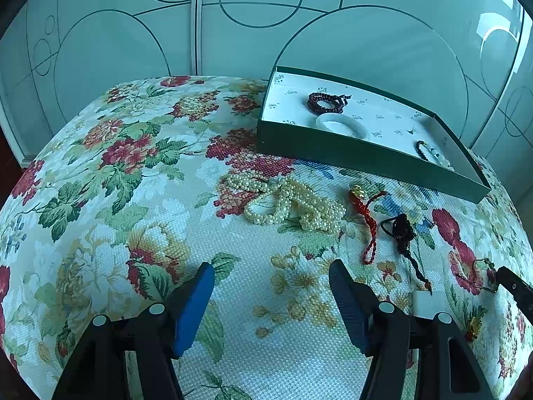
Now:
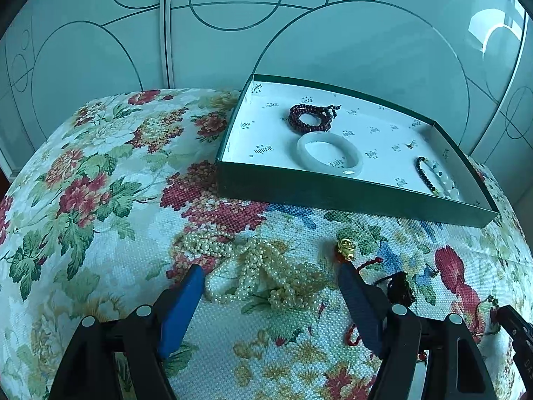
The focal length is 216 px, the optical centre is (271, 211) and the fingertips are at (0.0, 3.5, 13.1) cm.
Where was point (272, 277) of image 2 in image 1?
[302, 205]
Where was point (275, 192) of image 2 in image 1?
[303, 149]
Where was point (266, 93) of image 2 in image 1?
[287, 82]
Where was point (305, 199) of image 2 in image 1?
[325, 157]
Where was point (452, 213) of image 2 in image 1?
[446, 182]
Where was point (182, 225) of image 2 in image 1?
[227, 169]
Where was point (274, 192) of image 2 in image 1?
[303, 149]
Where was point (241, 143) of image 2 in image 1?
[270, 116]
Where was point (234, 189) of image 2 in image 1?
[271, 143]
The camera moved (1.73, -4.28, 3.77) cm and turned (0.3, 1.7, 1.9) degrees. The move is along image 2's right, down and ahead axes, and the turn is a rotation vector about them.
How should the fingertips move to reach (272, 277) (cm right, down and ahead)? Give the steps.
In image 1: (302, 205)
Lens distortion: small
Corrected for the turn = (302, 205) rotated by (-0.3, -1.7, -1.9) degrees = (295, 205)
Parallax in y = 205 − 277 = -72 px
Pixels from centre = 205 − 211 = -6 px
Depth = (focal length × move down − pixels from centre × move ahead) / parallax = (216 × (-4.28) − (-6) × 3.77) / (-72) = (-924.48 − (-22.62)) / (-72) = -901.86 / (-72) = 12.5 cm
Right of the camera ≈ 0.1 cm
Down from the camera ≈ 4.0 cm
Offset = (right, down, depth) − fingertips = (0.1, 4.0, 12.5) − (0.0, 3.5, 13.1) = (0.1, 0.5, -0.6) cm
Between the fingers? yes
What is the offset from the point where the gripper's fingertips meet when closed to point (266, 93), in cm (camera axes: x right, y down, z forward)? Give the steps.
In image 1: (287, 82)
Lens distortion: too large to triangulate
Depth ≈ 28.2 cm
Right of the camera ≈ -0.8 cm
Down from the camera ≈ -17.2 cm
Offset = (right, down, depth) − fingertips = (-0.8, -17.2, 28.2) − (0.0, 3.5, 13.1) = (-0.8, -20.7, 15.1) cm
Between the fingers? no
